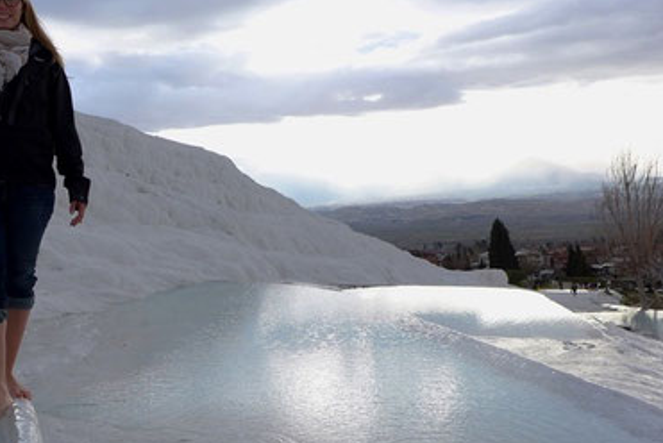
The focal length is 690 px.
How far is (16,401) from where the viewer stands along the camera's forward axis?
3.75 m

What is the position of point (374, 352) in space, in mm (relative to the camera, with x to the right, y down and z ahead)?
(433, 1374, 7451)

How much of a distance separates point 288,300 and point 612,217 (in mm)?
34414

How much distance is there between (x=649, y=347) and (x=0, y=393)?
1118cm

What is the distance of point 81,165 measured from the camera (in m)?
3.86

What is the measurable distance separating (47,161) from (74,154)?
0.22 metres

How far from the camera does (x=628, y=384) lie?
328 inches

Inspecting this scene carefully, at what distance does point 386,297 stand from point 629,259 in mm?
30659

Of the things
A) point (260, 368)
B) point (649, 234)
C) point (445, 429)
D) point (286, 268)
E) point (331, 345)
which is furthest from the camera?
point (649, 234)

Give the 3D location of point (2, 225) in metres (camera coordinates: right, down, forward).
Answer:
(-1.69, 0.03, 3.41)

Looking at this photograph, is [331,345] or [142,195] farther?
[142,195]

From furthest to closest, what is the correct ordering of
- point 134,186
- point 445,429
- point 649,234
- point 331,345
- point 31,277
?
point 649,234 → point 134,186 → point 331,345 → point 445,429 → point 31,277

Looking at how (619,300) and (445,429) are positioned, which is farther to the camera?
(619,300)

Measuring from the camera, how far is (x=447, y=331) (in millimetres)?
9465

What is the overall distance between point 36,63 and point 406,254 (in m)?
31.8

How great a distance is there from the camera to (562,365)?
9074 millimetres

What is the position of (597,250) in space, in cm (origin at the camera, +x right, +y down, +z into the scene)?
(2969, 320, 8183)

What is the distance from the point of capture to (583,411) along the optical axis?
6412 mm

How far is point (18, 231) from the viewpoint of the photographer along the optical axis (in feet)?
11.4

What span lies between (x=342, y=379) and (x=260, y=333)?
2.32 m

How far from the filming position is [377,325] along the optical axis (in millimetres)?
9132

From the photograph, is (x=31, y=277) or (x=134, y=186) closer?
(x=31, y=277)

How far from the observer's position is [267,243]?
95.9 ft
